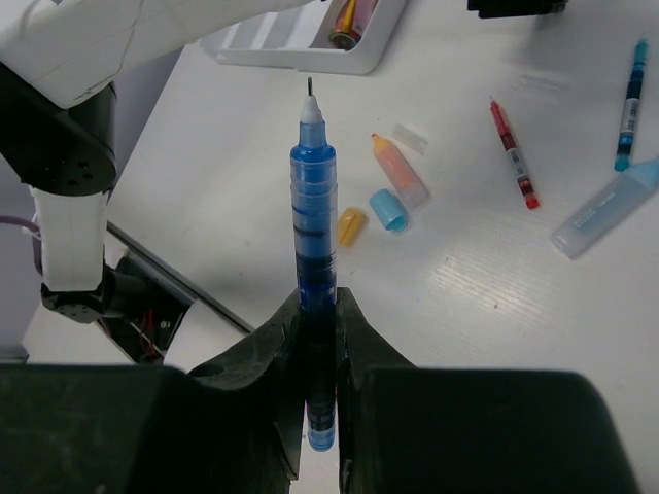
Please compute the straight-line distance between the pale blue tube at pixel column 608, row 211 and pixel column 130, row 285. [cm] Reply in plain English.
A straight line from the pale blue tube at pixel column 608, row 211 to pixel column 130, row 285 would be 54.9 cm long.
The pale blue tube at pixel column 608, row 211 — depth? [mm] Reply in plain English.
In this image, the depth of the pale blue tube at pixel column 608, row 211 is roughly 304 mm.
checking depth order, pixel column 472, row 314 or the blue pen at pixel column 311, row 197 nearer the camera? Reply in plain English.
Checking pixel column 472, row 314 against the blue pen at pixel column 311, row 197, the one with less depth is the blue pen at pixel column 311, row 197.
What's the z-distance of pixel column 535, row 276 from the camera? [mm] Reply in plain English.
Along the camera's viewing axis, pixel column 535, row 276 is 327 mm out.
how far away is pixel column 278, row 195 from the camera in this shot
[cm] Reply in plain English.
The range from the camera to pixel column 278, row 195 is 51.0 cm.
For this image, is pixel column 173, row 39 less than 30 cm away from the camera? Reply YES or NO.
YES.
